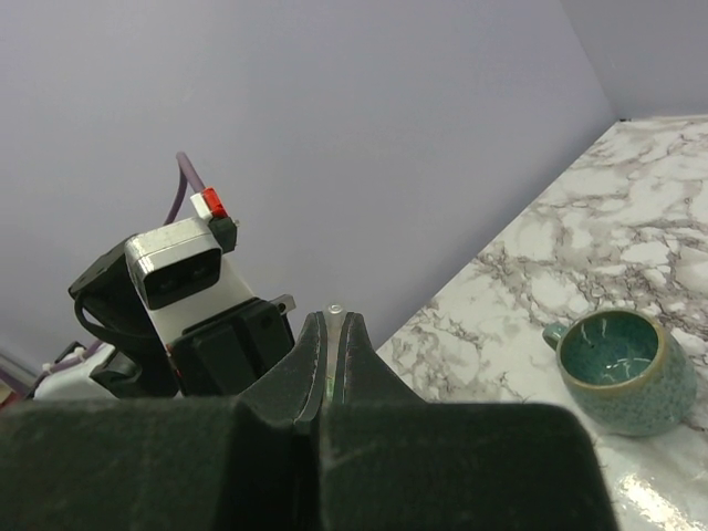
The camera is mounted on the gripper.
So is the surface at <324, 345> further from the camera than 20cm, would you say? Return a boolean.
false
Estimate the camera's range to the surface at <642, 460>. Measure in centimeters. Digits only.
38.8
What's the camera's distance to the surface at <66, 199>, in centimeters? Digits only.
61.6
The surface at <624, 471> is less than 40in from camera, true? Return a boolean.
true
